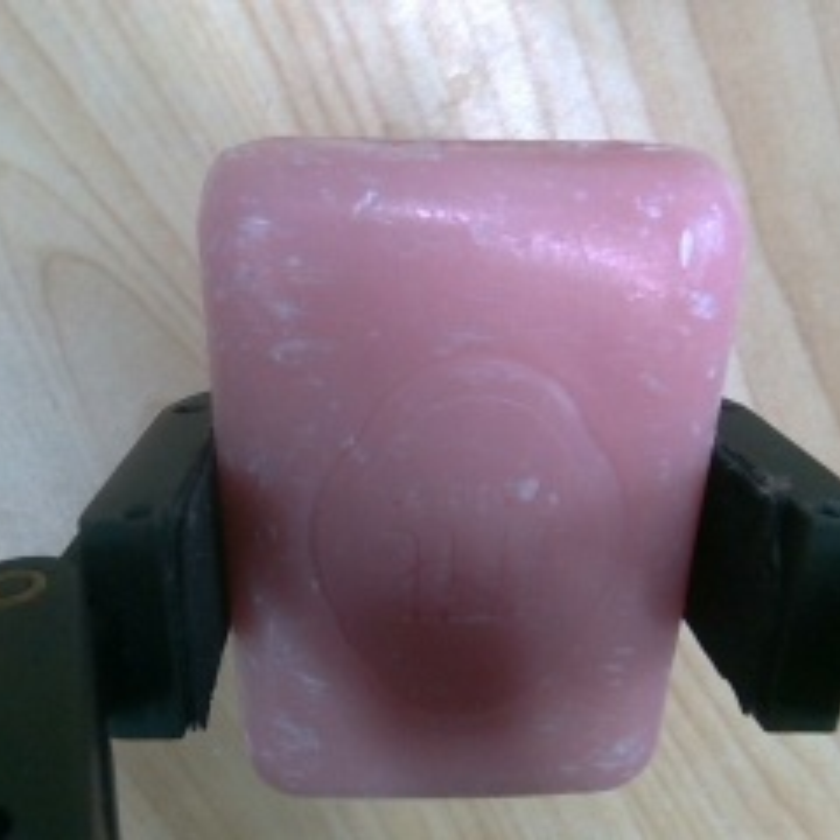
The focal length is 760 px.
[INFO] distance camera to the pink soap bar (cm): 6.2
[INFO] the pink soap bar aperture needed (cm): 4.5
